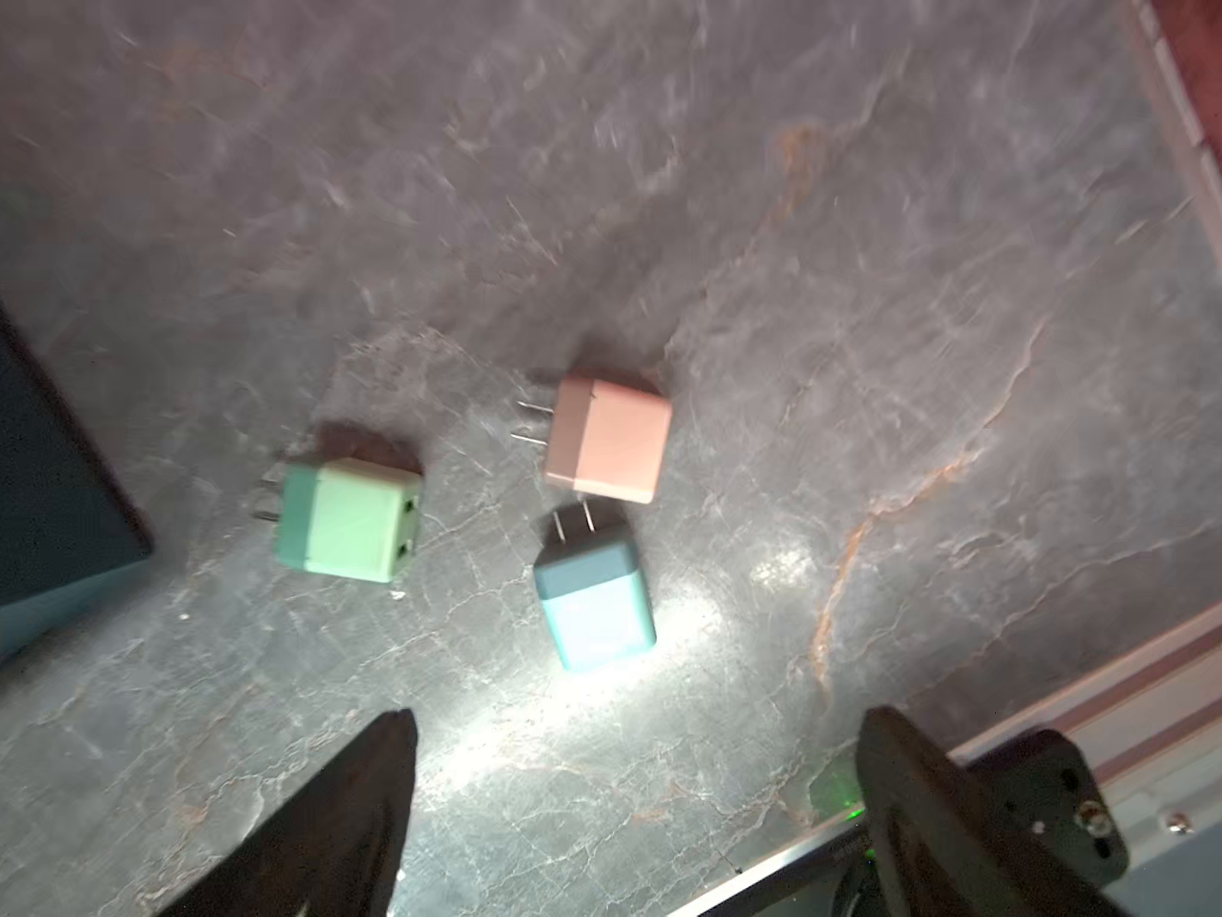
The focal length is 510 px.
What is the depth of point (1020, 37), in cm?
21.7
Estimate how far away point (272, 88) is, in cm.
21.3
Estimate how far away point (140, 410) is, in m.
0.223
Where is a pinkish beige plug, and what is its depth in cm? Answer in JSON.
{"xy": [610, 422], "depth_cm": 20.0}
